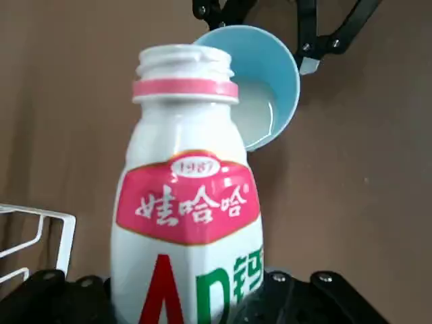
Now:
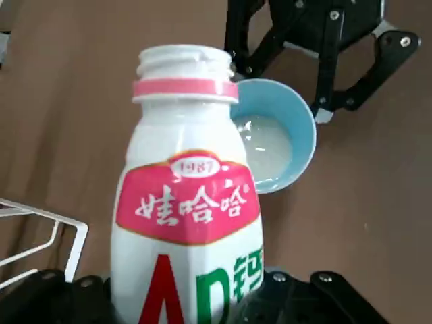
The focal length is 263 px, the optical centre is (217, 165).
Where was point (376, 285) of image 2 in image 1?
[379, 239]
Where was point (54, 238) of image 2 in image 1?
[41, 232]
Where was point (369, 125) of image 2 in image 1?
[356, 72]
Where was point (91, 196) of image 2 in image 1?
[73, 184]
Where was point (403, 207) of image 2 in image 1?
[400, 155]
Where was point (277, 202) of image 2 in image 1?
[267, 167]
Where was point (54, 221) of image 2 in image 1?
[39, 215]
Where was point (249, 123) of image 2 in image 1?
hidden
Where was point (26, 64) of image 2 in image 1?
out of view
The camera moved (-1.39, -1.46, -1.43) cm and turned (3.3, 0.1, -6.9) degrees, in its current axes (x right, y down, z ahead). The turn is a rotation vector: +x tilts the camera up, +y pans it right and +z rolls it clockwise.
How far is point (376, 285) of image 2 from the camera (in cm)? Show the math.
In image 1: (379, 239)
Lens distortion: small
With the camera's turn undone = (379, 239) rotated by (-3.3, -0.1, 6.9) degrees = (370, 275)
Parallax in y = 275 - 285 = -10 px
Pixels from centre = 275 - 165 = 110 px
Depth = (focal length × move down - pixels from centre × move ahead) / parallax = (263 × (-1.46) - 110 × (-1.43)) / (-10) = (-383.98 - (-157.3)) / (-10) = -226.68 / (-10) = 22.7 cm
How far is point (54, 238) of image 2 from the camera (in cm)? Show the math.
In image 1: (41, 232)
Lens distortion: small
With the camera's turn undone = (41, 232) rotated by (-3.3, -0.1, 6.9) degrees = (30, 226)
Parallax in x = 30 - 54 = -24 px
Pixels from centre = 30 - 217 = -187 px
Depth = (focal length × move right - pixels from centre × move ahead) / parallax = (263 × (-1.39) - (-187) × (-1.43)) / (-24) = (-365.57 - 267.41) / (-24) = -632.98 / (-24) = 26.4 cm
